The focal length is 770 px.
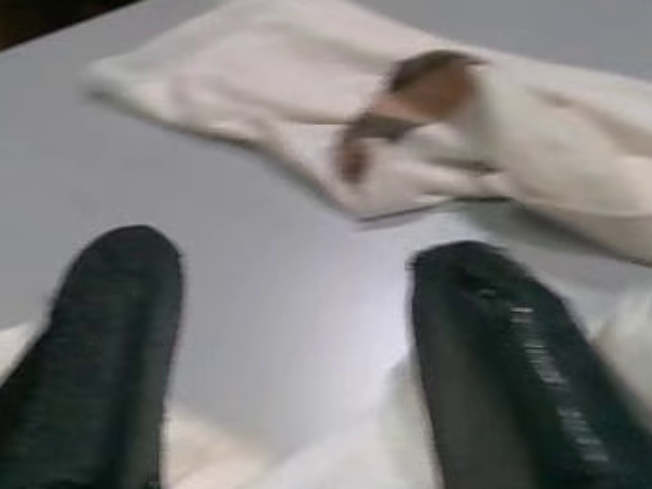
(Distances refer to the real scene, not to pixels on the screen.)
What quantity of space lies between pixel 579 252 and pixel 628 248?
24mm

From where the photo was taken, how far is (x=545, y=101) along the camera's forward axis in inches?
18.98

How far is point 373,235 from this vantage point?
1.482 ft

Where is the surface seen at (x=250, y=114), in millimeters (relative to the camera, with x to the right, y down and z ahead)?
(-56, -93, 555)

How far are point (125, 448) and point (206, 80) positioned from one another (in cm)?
55.6

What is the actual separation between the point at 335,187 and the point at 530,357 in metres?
0.411

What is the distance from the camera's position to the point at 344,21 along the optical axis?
65.7 cm

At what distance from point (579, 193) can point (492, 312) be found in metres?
0.389

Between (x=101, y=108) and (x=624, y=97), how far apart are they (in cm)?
37.4

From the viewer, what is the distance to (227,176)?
50.7 centimetres

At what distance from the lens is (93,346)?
0.230 ft

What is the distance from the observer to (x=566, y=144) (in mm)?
460

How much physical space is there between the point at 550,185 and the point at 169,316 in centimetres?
39.6

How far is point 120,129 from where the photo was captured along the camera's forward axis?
1.849 feet

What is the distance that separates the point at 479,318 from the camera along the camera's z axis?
8.0cm

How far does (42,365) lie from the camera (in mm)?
68

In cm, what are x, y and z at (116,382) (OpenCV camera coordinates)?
(-1.9, 1.2, 6.7)

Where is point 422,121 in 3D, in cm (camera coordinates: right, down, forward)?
(6.1, -7.9, 51.3)
